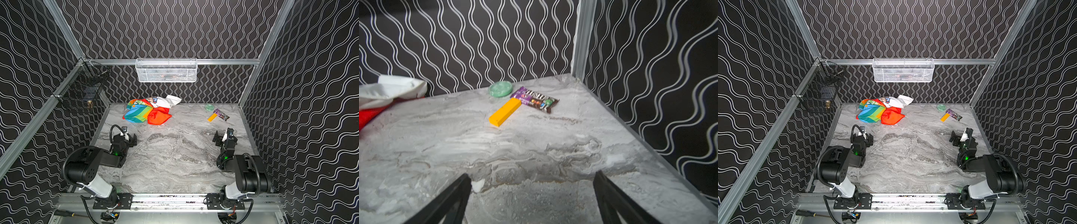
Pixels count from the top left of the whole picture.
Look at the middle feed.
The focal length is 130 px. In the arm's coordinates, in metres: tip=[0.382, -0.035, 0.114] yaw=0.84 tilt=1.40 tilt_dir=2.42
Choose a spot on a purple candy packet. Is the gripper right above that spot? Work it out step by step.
Purple candy packet: pixel (535, 97)
Where the gripper would land: (536, 223)
Gap right in the picture ≈ 0.009 m
Gap up in the picture ≈ 0.237 m
Picture right, in the arm's axes = (cos(yaw), sin(yaw)) = (cos(0.84), sin(0.84)) = (0.667, 0.745)
Picture up, in the arm's axes = (-sin(yaw), cos(yaw)) = (-0.745, 0.667)
Move = gap right · picture right + gap up · picture up = 0.009 · (0.667, 0.745) + 0.237 · (-0.745, 0.667) = (-0.171, 0.165) m
Goal = tip + move = (0.382, -0.035) + (-0.171, 0.165) = (0.211, 0.130) m
Length of the move = √((-0.171)² + 0.165²) = 0.238 m
Lined up (within 0.02 m)? 0.238 ≥ 0.02, so no
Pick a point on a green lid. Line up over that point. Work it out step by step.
Green lid: pixel (500, 89)
Where the gripper would land: (536, 223)
Gap right in the picture ≈ -0.098 m
Gap up in the picture ≈ 0.292 m
Picture right, in the arm's axes = (cos(yaw), sin(yaw)) = (cos(0.84), sin(0.84)) = (0.667, 0.745)
Picture up, in the arm's axes = (-sin(yaw), cos(yaw)) = (-0.745, 0.667)
Move = gap right · picture right + gap up · picture up = -0.098 · (0.667, 0.745) + 0.292 · (-0.745, 0.667) = (-0.283, 0.122) m
Goal = tip + move = (0.382, -0.035) + (-0.283, 0.122) = (0.099, 0.087) m
Length of the move = √((-0.283)² + 0.122²) = 0.308 m
Lined up before the move (within 0.02 m)? 0.308 ≥ 0.02, so no
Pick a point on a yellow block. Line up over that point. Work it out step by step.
Yellow block: pixel (505, 112)
Where the gripper would land: (536, 223)
Gap right in the picture ≈ -0.067 m
Gap up in the picture ≈ 0.193 m
Picture right, in the arm's axes = (cos(yaw), sin(yaw)) = (cos(0.84), sin(0.84)) = (0.667, 0.745)
Picture up, in the arm's axes = (-sin(yaw), cos(yaw)) = (-0.745, 0.667)
Move = gap right · picture right + gap up · picture up = -0.067 · (0.667, 0.745) + 0.193 · (-0.745, 0.667) = (-0.188, 0.079) m
Goal = tip + move = (0.382, -0.035) + (-0.188, 0.079) = (0.194, 0.044) m
Length of the move = √((-0.188)² + 0.079²) = 0.204 m
Lined up before the move (within 0.02 m)? 0.204 ≥ 0.02, so no
